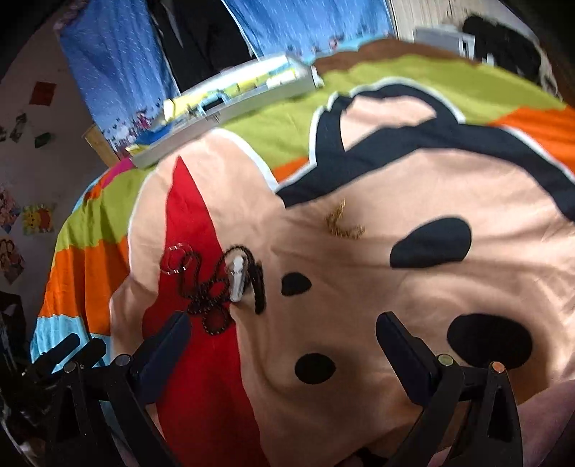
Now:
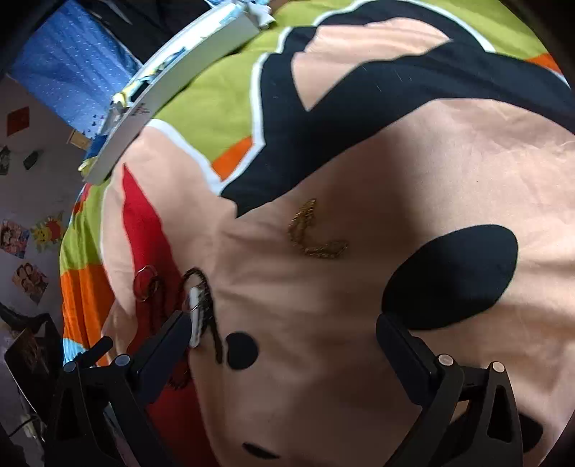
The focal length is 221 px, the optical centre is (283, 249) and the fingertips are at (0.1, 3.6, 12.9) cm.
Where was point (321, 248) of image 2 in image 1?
[346, 232]
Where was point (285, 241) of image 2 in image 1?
[321, 227]
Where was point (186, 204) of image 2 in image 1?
[238, 197]
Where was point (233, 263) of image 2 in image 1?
[278, 241]
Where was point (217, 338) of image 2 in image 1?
[259, 293]
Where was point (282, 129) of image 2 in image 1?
[328, 157]
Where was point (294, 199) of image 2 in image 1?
[330, 200]
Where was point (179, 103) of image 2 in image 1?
[248, 123]
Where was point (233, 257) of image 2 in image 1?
[278, 237]
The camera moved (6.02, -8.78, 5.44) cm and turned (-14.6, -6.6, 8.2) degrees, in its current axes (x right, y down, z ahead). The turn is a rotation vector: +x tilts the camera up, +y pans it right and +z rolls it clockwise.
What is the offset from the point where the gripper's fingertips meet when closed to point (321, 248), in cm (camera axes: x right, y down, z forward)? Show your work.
Match in image 1: (346, 232)
Lens distortion: small
Corrected for the turn = (346, 232) rotated by (14.6, 6.6, -8.2) degrees = (372, 159)
Shift in y = 159 - 248 = -89 px
Pixels from centre = 159 - 249 = -90 px
Depth = (focal length × move down - pixels from centre × move ahead) / shift = (221 × (-8.78) - (-90) × 5.44) / (-89) = (-1940.38 - (-489.6)) / (-89) = -1450.78 / (-89) = 16.3 cm
Right of the camera = (x - centre x) × depth / focal length = (321 - 283) × 16.3 / 221 = 2.8 cm
Down from the camera = (y - centre y) × depth / focal length = (248 - 249) × 16.3 / 221 = -0.1 cm
From the fingertips = (right, down, depth) - fingertips = (2.8, -0.1, 16.3) - (0.1, 3.6, 12.9) = (2.7, -3.7, 3.4) cm
Between the fingers? no
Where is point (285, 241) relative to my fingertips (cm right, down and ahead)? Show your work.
Match in image 1: (321, 227)
Lens distortion: small
Corrected for the turn = (321, 227) rotated by (14.6, 6.6, -8.2) degrees = (343, 158)
Shift in y = 158 - 241 = -83 px
Pixels from centre = 158 - 249 = -91 px
Depth = (focal length × move down - pixels from centre × move ahead) / shift = (221 × (-8.78) - (-91) × 5.44) / (-83) = (-1940.38 - (-495.04)) / (-83) = -1445.34 / (-83) = 17.4 cm
Right of the camera = (x - centre x) × depth / focal length = (285 - 283) × 17.4 / 221 = 0.2 cm
Down from the camera = (y - centre y) × depth / focal length = (241 - 249) × 17.4 / 221 = -0.6 cm
From the fingertips = (right, down, depth) - fingertips = (0.2, -0.6, 17.4) - (0.1, 3.6, 12.9) = (0.1, -4.2, 4.5) cm
Between the fingers? no
